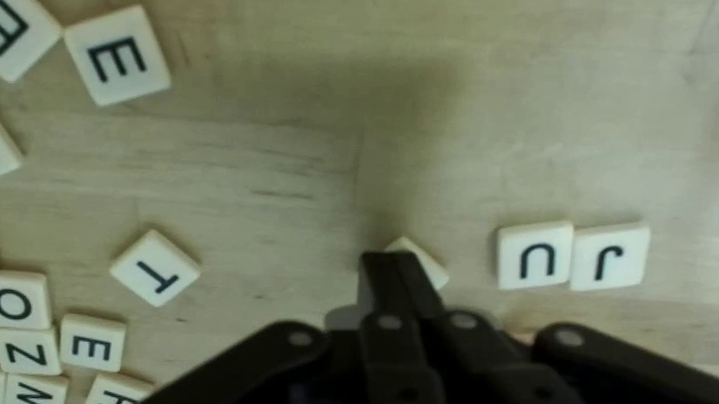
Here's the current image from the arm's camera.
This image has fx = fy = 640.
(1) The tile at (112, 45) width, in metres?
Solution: 0.019 m
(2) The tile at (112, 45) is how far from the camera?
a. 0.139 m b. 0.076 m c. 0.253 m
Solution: a.
